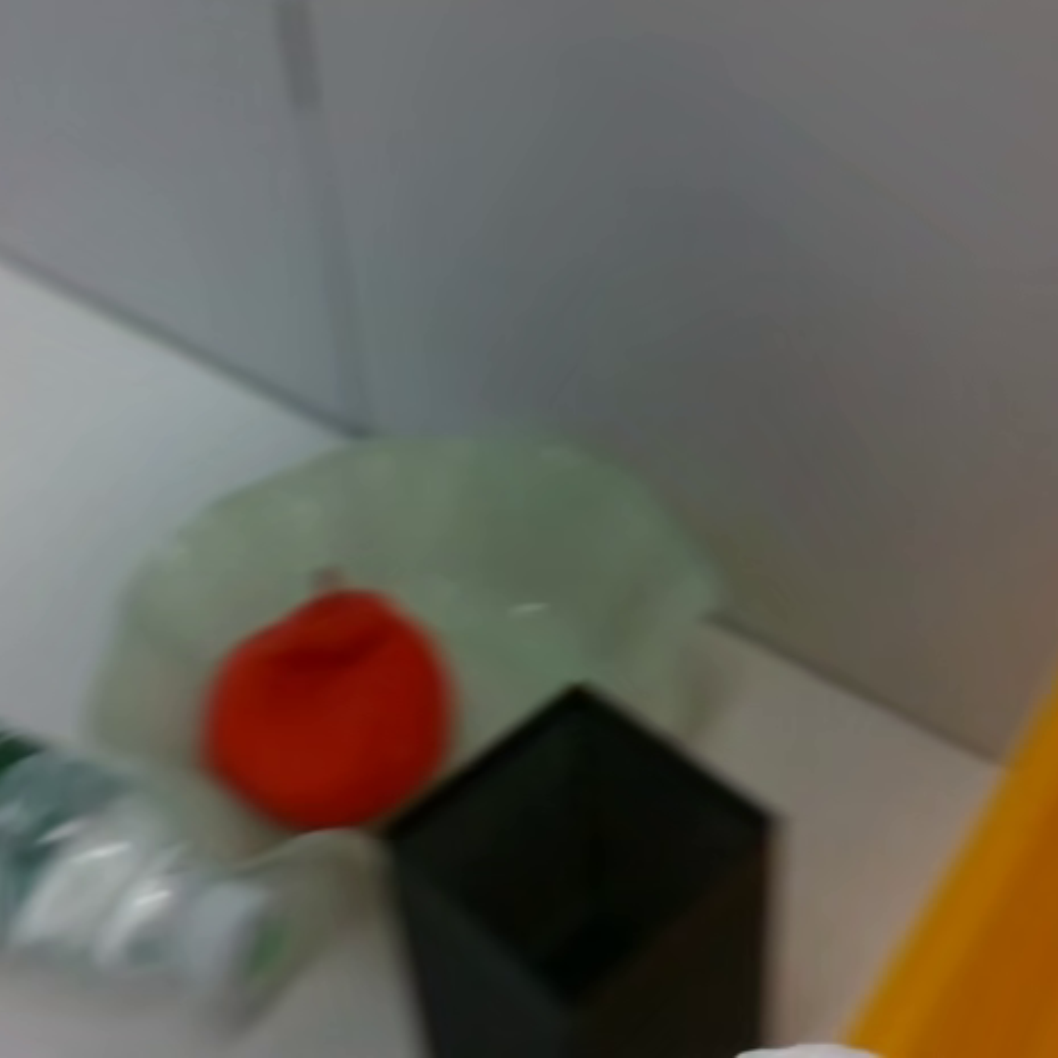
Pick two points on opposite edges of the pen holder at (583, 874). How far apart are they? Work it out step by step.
Physical size ≈ 9.4 cm
Edges: (392, 873), (772, 873)
Apparent size = 772 − 392 = 380 px
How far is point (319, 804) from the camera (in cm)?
45.6
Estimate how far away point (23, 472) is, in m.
0.678
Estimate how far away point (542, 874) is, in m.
0.396
